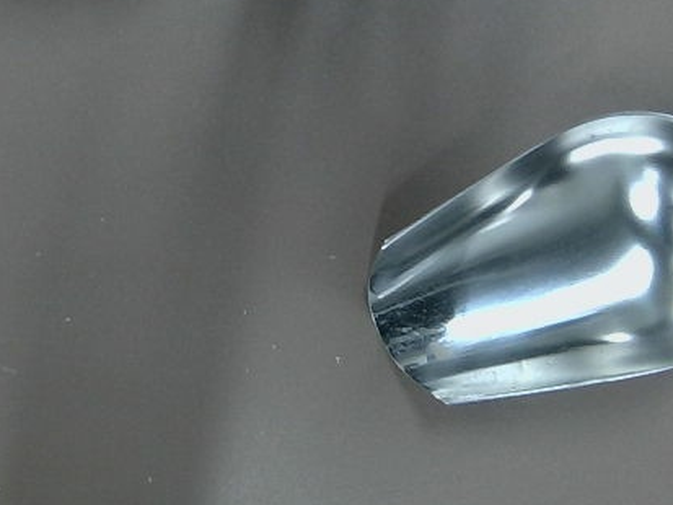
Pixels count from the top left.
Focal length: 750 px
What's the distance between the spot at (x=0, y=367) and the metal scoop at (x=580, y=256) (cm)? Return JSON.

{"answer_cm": 24.2}

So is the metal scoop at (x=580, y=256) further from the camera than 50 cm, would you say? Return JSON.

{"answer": false}

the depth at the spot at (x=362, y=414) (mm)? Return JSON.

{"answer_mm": 322}

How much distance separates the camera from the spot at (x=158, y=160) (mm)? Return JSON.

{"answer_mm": 315}

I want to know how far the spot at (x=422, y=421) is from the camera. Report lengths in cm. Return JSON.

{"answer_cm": 32.4}

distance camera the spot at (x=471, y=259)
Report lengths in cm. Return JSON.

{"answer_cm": 30.9}

